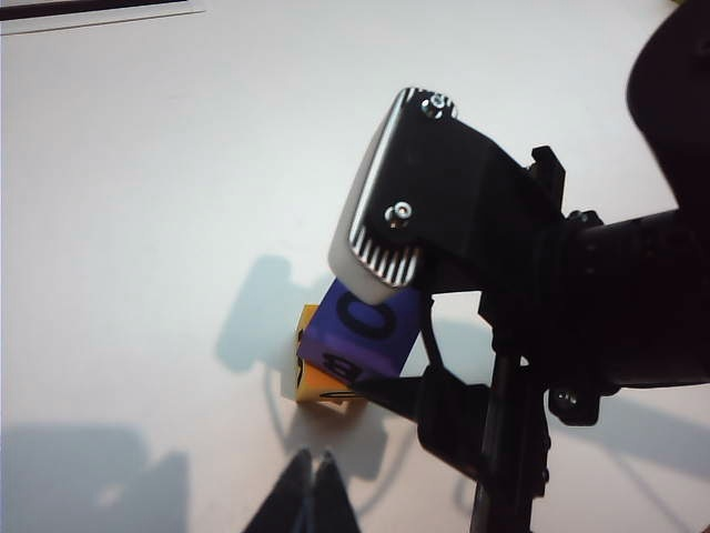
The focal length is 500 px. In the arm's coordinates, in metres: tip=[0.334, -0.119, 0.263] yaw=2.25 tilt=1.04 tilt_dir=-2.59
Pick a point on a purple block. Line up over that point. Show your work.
Purple block: at (353, 339)
Spot straight below the gripper: (261, 528)
Gap right in the picture ≈ 0.032 m
Gap up in the picture ≈ 0.080 m
Picture right, in the arm's axes = (cos(yaw), sin(yaw)) = (cos(2.25), sin(2.25)) = (-0.628, 0.778)
Picture up, in the arm's axes = (-sin(yaw), cos(yaw)) = (-0.778, -0.628)
Move = gap right × picture right + gap up × picture up = 0.032 × (-0.628, 0.778) + 0.080 × (-0.778, -0.628) = (-0.082, -0.025) m
Goal = tip + move = (0.334, -0.119) + (-0.082, -0.025) = (0.252, -0.144) m
Distance to move = √((-0.082)² + (-0.025)²) = 0.086 m
Lined up before moving (within 0.02 m)? 0.086 ≥ 0.02, so no
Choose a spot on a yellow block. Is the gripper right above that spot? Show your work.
Yellow block: at (316, 385)
Spot straight below the gripper: (261, 528)
Gap right in the picture ≈ 0.021 m
Gap up in the picture ≈ 0.070 m
Picture right, in the arm's axes = (cos(yaw), sin(yaw)) = (cos(2.25), sin(2.25)) = (-0.628, 0.778)
Picture up, in the arm's axes = (-sin(yaw), cos(yaw)) = (-0.778, -0.628)
Move = gap right × picture right + gap up × picture up = 0.021 × (-0.628, 0.778) + 0.070 × (-0.778, -0.628) = (-0.068, -0.028) m
Goal = tip + move = (0.334, -0.119) + (-0.068, -0.028) = (0.266, -0.147) m
Distance to move = √((-0.068)² + (-0.028)²) = 0.074 m
Lined up (within 0.02 m)? 0.074 ≥ 0.02, so no
